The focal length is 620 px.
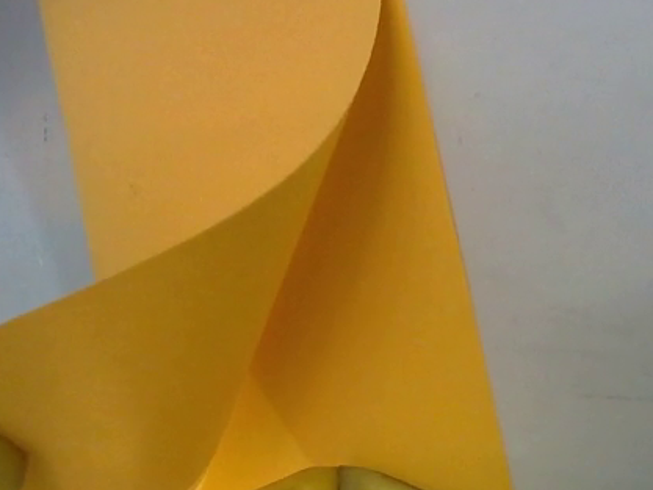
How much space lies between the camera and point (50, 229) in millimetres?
174

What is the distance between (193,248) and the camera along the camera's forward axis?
7.8 cm

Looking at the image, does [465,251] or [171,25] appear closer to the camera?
[465,251]

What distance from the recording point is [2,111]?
0.627 feet

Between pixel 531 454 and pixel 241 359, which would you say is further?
pixel 241 359

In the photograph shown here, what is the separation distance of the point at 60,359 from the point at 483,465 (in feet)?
0.176

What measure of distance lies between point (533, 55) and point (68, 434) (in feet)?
0.239

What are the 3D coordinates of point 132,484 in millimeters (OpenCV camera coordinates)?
(-29, 35, 89)

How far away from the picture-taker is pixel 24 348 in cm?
7.2

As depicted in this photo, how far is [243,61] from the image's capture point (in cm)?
10.0

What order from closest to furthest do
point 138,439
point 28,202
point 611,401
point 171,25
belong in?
1. point 611,401
2. point 138,439
3. point 171,25
4. point 28,202

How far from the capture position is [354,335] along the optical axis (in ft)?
0.289

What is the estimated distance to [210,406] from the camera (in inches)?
3.57

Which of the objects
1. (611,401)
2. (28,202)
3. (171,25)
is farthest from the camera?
(28,202)

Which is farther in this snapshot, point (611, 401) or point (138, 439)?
point (138, 439)

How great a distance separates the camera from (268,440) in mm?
107

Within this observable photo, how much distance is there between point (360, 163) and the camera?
0.273ft

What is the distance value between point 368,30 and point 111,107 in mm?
76

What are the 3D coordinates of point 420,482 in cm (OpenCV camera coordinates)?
(1.3, 3.3, 8.2)

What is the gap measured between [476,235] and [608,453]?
2.8 cm

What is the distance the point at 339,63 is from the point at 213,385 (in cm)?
4.9

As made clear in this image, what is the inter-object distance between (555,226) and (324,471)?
0.047m

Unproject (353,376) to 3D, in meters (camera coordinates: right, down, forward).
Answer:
(0.004, 0.019, 0.089)
